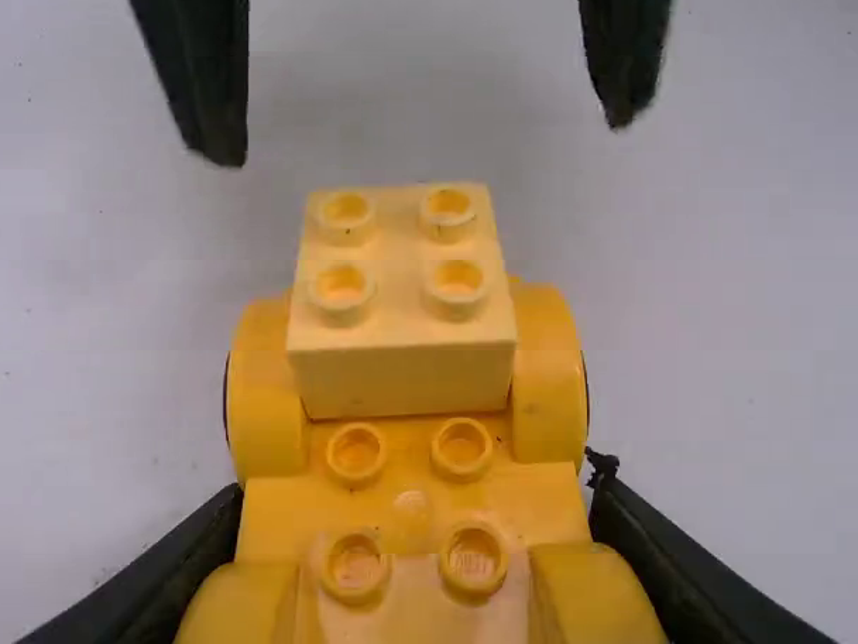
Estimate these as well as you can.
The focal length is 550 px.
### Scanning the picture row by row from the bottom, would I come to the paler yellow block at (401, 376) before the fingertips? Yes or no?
no

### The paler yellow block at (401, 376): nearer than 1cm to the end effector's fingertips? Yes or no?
no

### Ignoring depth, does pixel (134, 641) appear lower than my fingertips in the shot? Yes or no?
yes

